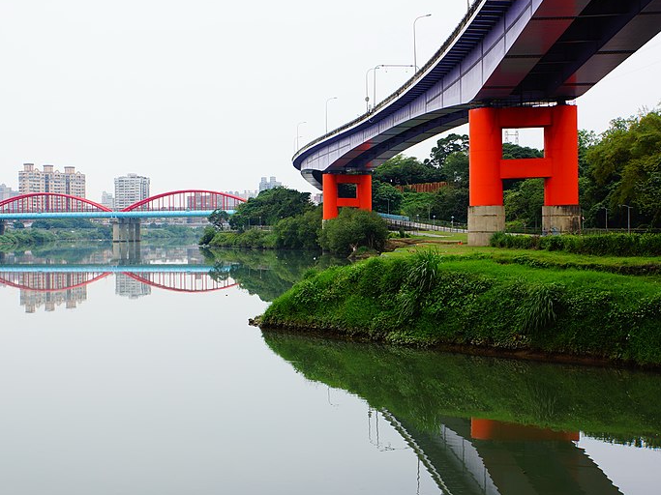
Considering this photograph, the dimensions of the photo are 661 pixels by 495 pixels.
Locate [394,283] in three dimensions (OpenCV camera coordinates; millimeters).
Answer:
(1754, 997, 20583)

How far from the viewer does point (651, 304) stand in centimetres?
1589

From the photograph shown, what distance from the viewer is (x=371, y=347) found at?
19.5 meters

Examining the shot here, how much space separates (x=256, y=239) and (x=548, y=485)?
6925 centimetres

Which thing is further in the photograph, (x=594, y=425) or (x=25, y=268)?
(x=25, y=268)

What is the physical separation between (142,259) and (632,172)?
4830 cm

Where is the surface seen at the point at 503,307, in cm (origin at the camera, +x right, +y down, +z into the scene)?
(419, 146, 1815)

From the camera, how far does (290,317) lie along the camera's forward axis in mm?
22120

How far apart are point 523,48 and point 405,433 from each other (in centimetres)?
1335

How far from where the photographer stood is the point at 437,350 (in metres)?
18.6

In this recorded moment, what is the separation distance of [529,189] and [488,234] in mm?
26847

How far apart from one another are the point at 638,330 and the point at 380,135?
28.5m

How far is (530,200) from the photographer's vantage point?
5128 cm

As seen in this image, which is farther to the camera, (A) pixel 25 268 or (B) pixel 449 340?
(A) pixel 25 268

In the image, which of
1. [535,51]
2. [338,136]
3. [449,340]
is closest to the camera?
[449,340]

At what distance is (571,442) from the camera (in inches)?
476

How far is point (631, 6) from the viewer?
18.9 m

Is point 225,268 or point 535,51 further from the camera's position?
point 225,268

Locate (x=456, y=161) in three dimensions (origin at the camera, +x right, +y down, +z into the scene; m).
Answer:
(12.58, -8.57, 74.98)

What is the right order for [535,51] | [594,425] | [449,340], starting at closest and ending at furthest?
[594,425], [449,340], [535,51]

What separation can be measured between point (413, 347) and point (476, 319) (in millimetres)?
1770

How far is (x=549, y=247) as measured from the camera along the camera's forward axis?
21844 millimetres

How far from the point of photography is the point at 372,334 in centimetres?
2008
